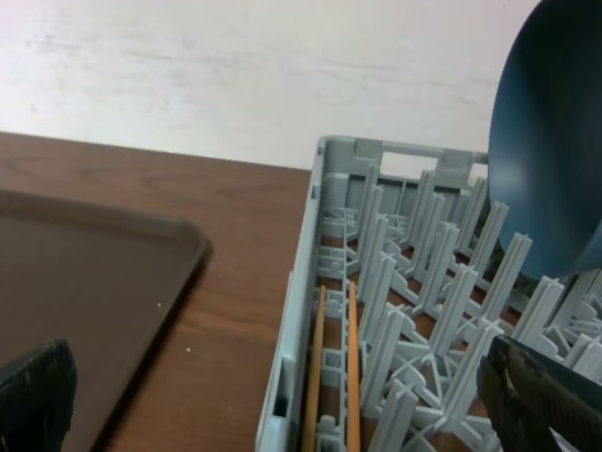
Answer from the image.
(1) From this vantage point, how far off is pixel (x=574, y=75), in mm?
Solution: The camera is 330 mm from pixel (x=574, y=75).
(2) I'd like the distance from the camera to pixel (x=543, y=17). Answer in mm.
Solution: Maybe 321 mm.
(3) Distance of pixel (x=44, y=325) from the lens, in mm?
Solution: I'd say 306 mm.
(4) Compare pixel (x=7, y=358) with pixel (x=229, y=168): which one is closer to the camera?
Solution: Pixel (x=7, y=358), I think.
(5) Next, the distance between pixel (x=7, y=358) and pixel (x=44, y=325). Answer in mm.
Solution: I get 35 mm.
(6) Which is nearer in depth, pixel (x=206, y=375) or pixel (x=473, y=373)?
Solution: Pixel (x=473, y=373), I think.
